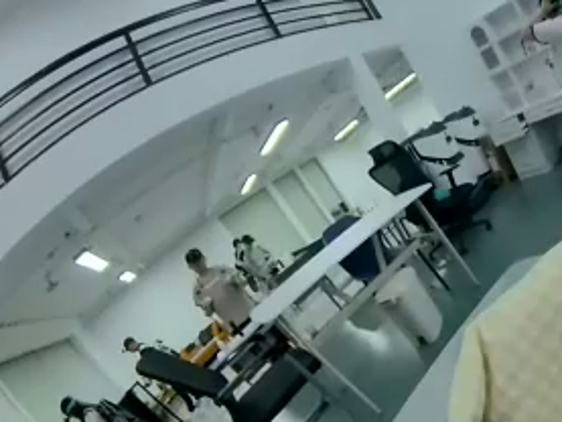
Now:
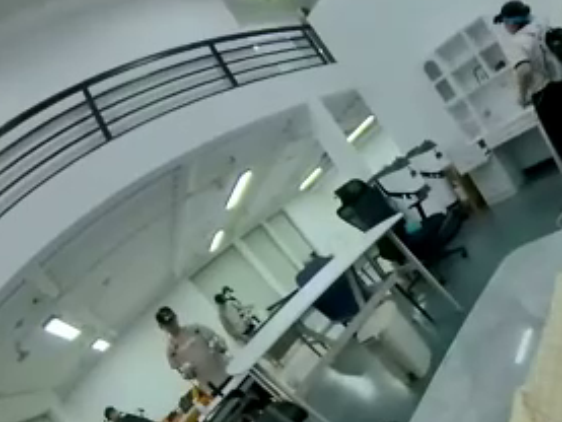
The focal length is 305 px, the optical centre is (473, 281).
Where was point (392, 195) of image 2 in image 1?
[425, 159]
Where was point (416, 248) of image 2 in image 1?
[442, 216]
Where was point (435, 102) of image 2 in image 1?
[478, 69]
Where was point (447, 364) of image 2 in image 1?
[444, 357]
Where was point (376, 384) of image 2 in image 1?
[388, 341]
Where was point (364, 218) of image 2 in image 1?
[394, 180]
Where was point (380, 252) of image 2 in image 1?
[406, 216]
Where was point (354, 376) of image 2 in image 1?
[368, 330]
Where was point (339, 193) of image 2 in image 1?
[372, 154]
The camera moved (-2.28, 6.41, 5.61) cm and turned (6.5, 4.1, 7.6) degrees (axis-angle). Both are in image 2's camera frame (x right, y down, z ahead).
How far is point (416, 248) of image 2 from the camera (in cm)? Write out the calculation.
Match in image 1: (442, 216)
Lens distortion: small
Corrected for the turn = (442, 216) rotated by (-6.5, -4.1, -7.6) degrees = (414, 257)
Shift in y = 257 − 248 = 9 px, too small to triangulate
Estimated depth ≈ 266.0 cm
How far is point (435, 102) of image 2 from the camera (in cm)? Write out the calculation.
Match in image 1: (478, 69)
Lens distortion: too large to triangulate
Estimated depth ≈ 346.8 cm
